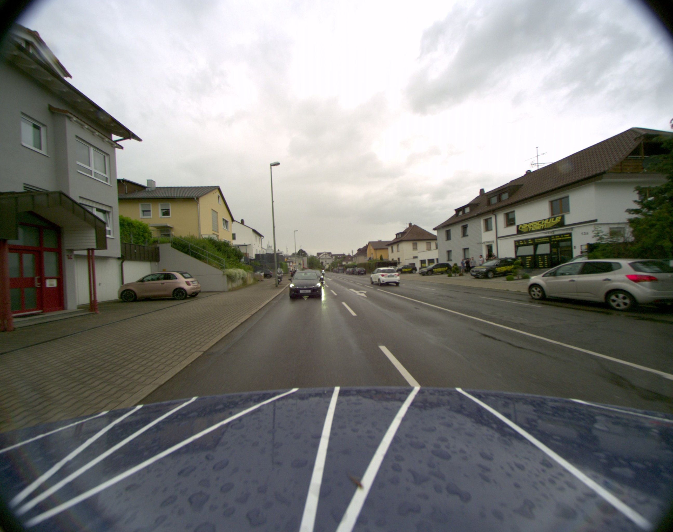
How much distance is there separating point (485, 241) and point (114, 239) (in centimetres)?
3090

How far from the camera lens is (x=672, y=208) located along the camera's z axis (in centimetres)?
917

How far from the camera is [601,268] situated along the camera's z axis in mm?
7688

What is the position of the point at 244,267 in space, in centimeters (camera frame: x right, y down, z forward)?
(-950, -9, 2395)

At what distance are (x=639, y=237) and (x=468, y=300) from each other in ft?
22.6

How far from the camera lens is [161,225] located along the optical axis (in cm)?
2240

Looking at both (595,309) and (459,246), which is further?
(459,246)

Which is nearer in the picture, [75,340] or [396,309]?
[75,340]

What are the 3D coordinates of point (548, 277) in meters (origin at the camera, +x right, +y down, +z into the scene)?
(8.36, 0.34, 9.39)

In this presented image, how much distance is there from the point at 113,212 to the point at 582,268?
834 inches

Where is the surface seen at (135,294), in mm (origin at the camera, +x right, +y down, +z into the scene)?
(-10070, 1280, 11737)

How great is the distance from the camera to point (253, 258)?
4609 cm

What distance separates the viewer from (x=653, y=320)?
20.8ft

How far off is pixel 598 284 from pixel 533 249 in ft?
69.9

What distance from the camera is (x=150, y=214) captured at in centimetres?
2583

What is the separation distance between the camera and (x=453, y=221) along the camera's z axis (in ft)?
99.6

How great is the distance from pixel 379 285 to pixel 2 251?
18.3 meters

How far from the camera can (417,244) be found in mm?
48506

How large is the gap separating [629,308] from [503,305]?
3119 millimetres

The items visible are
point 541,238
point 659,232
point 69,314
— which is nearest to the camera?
point 69,314

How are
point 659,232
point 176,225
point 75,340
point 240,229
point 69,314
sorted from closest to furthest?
point 75,340 < point 69,314 < point 659,232 < point 176,225 < point 240,229

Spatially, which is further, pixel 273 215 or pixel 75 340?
pixel 273 215

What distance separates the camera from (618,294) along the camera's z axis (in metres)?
7.09
